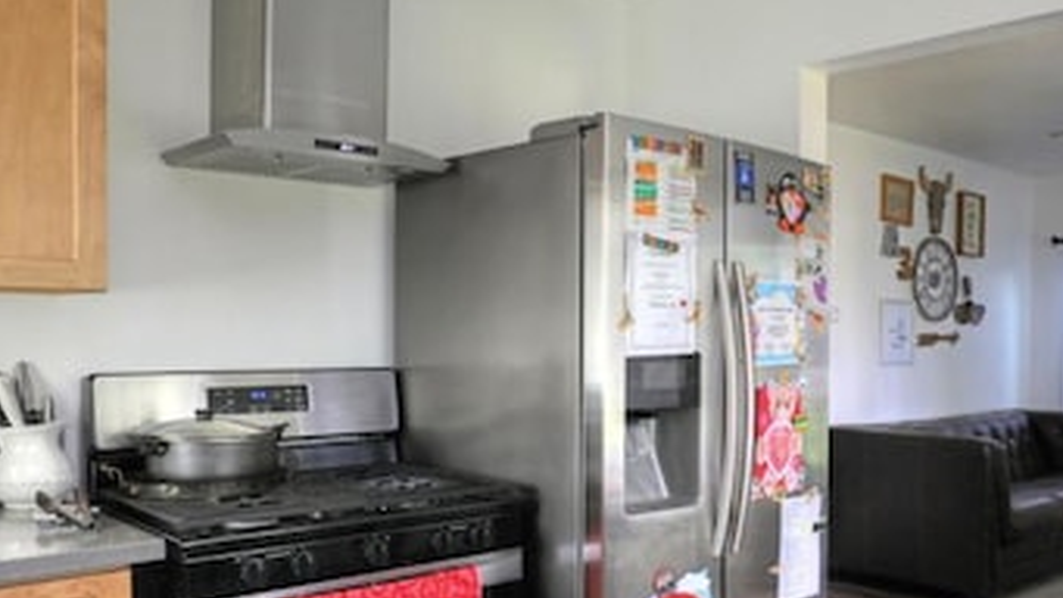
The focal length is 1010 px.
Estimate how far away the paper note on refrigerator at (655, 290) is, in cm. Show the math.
Endpoints: (664, 231), (658, 355)
Actual size: about 29.7 cm
Apparent size = sqrt((664 - 658)^2 + (355 - 231)^2) = 124 px
Depth = focal length * actual size / apparent size = 1010 * 29.7 / 124 = 241.9 cm
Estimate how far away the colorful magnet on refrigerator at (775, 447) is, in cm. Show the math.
Endpoints: (778, 382), (778, 498)
Actual size: about 31.3 cm
Apparent size = 498 - 382 = 116 px
Depth = focal length * actual size / apparent size = 1010 * 31.3 / 116 = 272.5 cm
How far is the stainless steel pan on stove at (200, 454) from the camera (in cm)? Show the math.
Endpoints: (134, 443), (284, 436)
Actual size: about 33.6 cm
Apparent size = sqrt((284 - 134)^2 + (443 - 436)^2) = 150 px
Depth = focal length * actual size / apparent size = 1010 * 33.6 / 150 = 226.2 cm
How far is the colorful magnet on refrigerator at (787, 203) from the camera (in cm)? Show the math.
Endpoints: (790, 171), (790, 235)
Actual size: about 17.3 cm
Apparent size = 235 - 171 = 64 px
Depth = focal length * actual size / apparent size = 1010 * 17.3 / 64 = 273.0 cm
